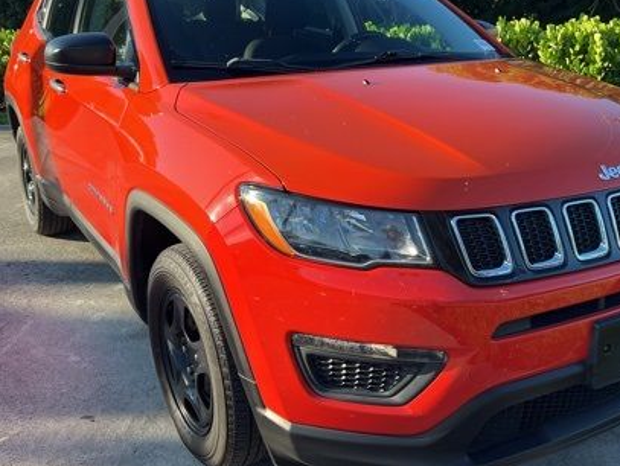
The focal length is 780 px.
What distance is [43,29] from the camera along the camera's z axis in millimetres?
4785

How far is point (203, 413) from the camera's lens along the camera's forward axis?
9.03ft

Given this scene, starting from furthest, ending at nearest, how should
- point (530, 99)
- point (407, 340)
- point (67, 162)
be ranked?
point (67, 162)
point (530, 99)
point (407, 340)

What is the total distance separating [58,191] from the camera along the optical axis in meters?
4.26

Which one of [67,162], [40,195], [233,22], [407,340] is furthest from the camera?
[40,195]

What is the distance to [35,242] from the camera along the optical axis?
5.26 meters

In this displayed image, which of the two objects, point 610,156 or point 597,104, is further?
point 597,104

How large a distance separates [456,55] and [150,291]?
5.31 feet

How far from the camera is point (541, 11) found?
2791 centimetres

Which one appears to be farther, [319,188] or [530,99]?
[530,99]

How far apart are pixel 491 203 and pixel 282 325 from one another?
637 millimetres

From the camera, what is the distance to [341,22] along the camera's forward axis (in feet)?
11.2

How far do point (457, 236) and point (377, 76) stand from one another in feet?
3.32

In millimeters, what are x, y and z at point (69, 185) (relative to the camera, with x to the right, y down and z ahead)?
(-1196, -242, 3960)

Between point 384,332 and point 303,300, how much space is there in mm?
226

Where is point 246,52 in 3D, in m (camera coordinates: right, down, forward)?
(-0.25, -0.71, 3.06)

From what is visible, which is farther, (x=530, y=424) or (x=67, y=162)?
(x=67, y=162)

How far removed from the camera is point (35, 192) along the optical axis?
5268 millimetres

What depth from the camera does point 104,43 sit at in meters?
2.99

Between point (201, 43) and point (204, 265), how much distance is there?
110 centimetres

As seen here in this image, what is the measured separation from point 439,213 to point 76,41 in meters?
1.70

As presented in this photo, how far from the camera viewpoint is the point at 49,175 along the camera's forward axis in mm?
4409

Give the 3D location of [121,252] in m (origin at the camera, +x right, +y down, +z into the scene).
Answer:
(-0.74, 0.07, 3.11)
